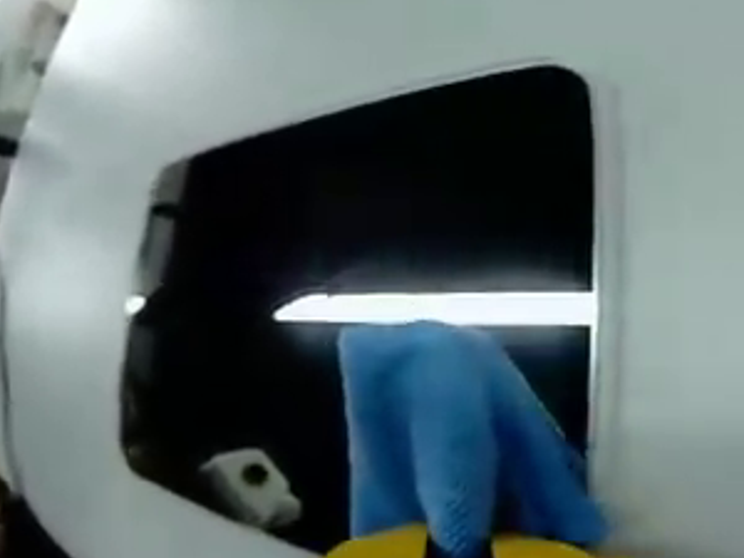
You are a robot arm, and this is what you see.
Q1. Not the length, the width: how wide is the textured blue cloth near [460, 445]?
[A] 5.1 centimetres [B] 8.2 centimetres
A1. [A]

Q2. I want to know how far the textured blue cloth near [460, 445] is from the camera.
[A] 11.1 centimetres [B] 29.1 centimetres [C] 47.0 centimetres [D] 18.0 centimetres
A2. [A]

